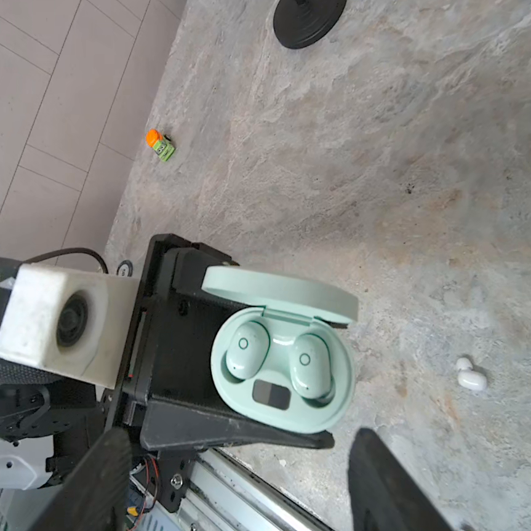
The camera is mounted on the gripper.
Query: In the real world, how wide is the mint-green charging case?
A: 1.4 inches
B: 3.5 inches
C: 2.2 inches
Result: C
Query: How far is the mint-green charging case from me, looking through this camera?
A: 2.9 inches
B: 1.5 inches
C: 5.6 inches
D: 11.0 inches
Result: C
